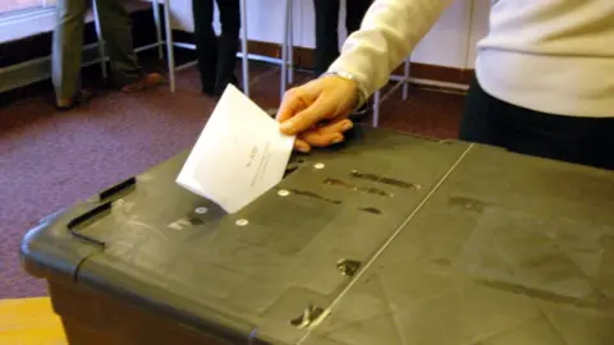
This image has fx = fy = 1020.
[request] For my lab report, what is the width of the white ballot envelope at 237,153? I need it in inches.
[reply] Approximately 5.2 inches.
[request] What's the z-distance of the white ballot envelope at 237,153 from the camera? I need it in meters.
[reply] I'd estimate 1.486 meters.
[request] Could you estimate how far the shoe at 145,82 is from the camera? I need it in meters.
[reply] The depth is 4.945 meters.
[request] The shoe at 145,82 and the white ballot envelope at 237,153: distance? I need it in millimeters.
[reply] I'd say 3549 millimeters.
